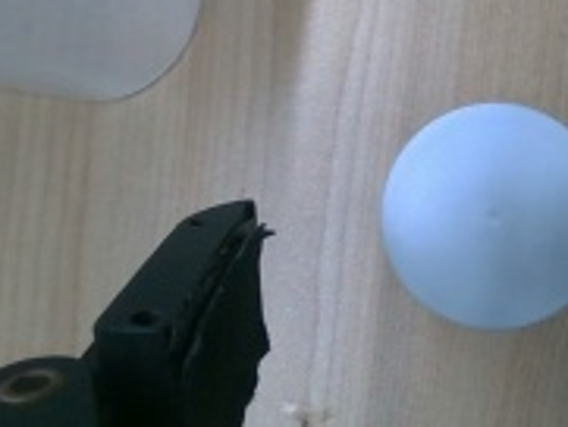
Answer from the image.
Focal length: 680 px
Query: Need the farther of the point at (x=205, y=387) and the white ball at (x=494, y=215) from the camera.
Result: white ball at (x=494, y=215)
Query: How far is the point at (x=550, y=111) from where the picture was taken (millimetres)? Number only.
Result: 162
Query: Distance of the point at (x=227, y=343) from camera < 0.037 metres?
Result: No.
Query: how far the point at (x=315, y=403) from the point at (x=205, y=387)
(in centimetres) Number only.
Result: 10.7
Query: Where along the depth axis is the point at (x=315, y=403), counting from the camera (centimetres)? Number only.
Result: 18.0
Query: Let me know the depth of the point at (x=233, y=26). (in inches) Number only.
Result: 7.1
